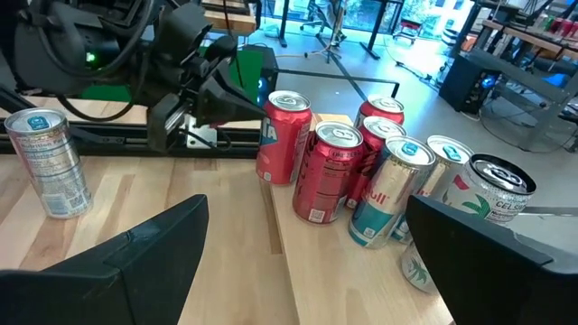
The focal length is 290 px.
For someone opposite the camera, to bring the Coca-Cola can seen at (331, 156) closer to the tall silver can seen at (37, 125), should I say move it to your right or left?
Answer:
right
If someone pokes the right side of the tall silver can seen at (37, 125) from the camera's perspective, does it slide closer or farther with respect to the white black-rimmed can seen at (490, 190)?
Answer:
farther
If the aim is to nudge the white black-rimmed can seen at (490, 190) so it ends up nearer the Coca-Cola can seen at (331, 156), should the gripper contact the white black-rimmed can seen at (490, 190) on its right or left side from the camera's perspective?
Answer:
right
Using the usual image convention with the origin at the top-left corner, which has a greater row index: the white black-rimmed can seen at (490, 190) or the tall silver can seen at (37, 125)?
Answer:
the white black-rimmed can
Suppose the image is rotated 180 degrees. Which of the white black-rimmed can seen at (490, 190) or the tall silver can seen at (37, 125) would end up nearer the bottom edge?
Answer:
the tall silver can
